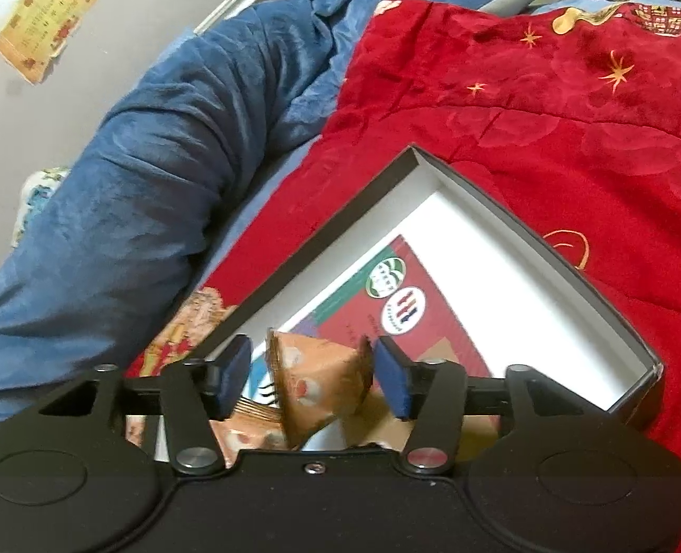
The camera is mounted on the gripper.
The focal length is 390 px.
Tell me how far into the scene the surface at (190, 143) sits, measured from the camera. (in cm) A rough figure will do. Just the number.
54
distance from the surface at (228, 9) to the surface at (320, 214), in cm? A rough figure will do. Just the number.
84
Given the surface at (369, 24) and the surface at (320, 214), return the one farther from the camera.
surface at (369, 24)
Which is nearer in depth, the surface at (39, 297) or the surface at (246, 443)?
surface at (246, 443)
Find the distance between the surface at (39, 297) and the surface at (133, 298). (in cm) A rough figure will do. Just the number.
16
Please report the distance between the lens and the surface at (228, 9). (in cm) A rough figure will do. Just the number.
84
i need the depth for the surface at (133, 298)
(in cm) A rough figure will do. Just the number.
54
